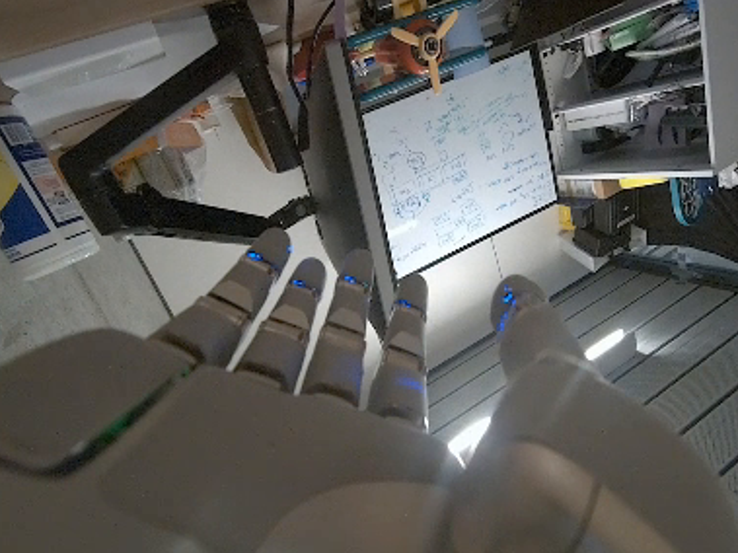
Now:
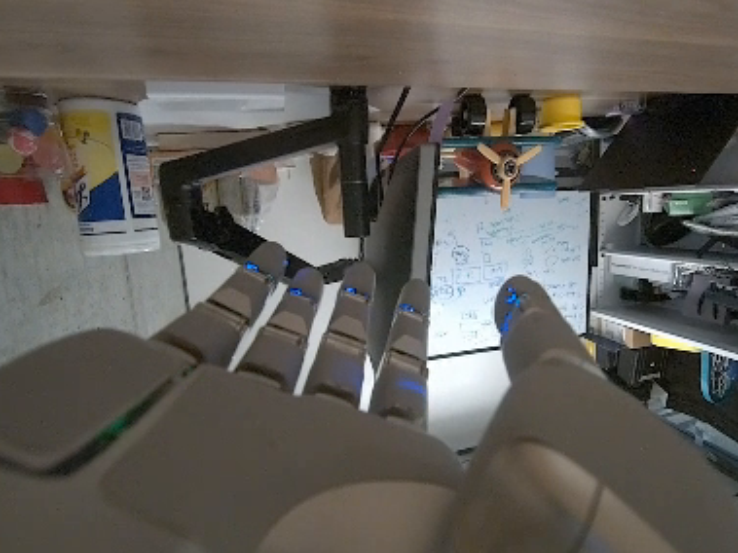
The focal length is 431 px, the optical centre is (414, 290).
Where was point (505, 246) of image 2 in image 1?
[458, 137]
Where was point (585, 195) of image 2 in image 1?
[525, 57]
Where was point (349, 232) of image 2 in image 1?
[281, 166]
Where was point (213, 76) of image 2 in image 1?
[67, 36]
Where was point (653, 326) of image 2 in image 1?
[619, 170]
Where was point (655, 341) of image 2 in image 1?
[624, 185]
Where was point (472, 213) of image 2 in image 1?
[417, 114]
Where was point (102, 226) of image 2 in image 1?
[29, 246]
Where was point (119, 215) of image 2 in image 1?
[42, 228]
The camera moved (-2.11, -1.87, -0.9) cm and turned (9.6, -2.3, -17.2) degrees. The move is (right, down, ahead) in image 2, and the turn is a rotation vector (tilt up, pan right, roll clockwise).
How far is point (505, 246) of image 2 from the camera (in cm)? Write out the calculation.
In image 1: (458, 137)
Lens distortion: small, but non-square pixels can throw off triangulation
Depth by eye: about 228.3 cm
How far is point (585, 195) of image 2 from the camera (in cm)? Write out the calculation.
In image 1: (525, 57)
Lens distortion: small, but non-square pixels can throw off triangulation
Depth by eye: about 235.7 cm
